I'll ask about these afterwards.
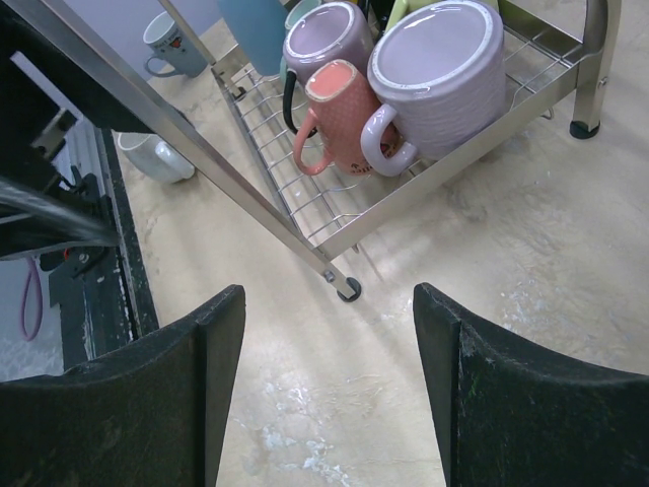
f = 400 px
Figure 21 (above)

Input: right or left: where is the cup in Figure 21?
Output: Right
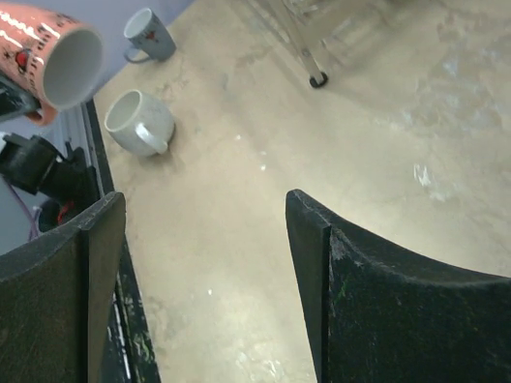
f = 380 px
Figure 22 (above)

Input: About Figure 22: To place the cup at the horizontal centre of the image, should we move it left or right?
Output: Right
